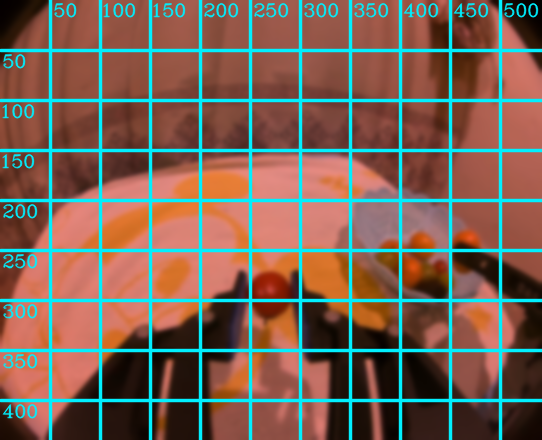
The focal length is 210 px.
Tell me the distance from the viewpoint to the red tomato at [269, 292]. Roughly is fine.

approx. 4 inches

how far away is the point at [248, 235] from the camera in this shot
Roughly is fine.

approx. 11 inches

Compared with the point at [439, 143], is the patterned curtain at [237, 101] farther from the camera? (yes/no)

no

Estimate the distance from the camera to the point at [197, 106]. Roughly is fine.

approx. 16 inches

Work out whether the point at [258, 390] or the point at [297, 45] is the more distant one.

the point at [297, 45]

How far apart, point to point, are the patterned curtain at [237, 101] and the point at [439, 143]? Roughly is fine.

approx. 36 inches

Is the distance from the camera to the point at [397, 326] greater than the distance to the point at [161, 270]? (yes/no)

no

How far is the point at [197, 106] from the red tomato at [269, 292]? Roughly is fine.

approx. 19 inches

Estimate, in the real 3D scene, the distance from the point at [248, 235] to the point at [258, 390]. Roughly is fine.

approx. 8 inches

